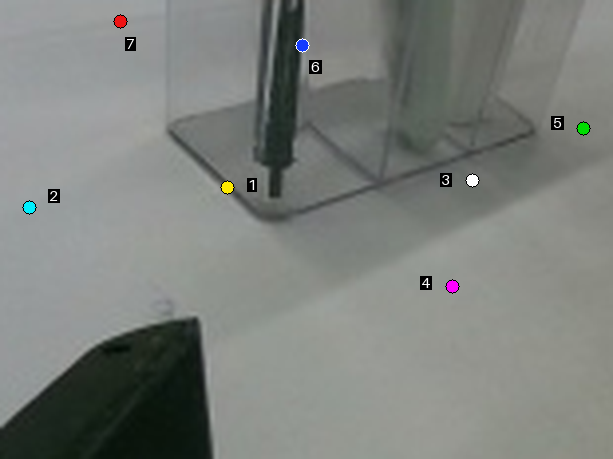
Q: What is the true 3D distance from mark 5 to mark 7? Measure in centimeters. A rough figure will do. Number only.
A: 18
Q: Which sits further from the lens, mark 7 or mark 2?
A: mark 7
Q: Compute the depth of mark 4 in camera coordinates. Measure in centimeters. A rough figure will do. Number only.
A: 24
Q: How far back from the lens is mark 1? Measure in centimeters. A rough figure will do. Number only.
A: 27
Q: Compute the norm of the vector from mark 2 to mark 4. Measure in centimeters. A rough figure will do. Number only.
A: 12
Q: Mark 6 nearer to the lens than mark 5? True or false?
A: True
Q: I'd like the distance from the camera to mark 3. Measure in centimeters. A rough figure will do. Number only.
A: 29
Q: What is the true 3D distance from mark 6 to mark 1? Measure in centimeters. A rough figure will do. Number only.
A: 6
